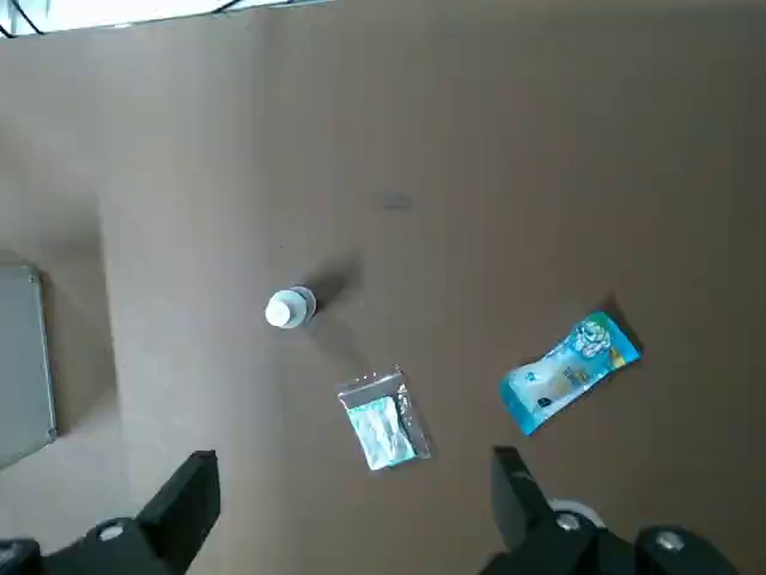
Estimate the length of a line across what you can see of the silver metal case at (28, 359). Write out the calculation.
Physical size ~ 24.7 cm
Endpoints: (28, 265), (28, 455)
Apparent size = 455 - 265 = 190 px
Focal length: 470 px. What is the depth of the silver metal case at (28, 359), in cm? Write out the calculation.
Depth = focal length * physical size / apparent size = 470 * 24.7 / 190 = 61.1 cm
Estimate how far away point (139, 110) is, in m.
0.600
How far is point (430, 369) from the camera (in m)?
0.598
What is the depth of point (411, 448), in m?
0.606
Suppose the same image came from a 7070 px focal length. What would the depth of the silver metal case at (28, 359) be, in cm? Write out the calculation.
Depth = focal length * physical size / apparent size = 7070 * 24.7 / 190 = 919.1 cm
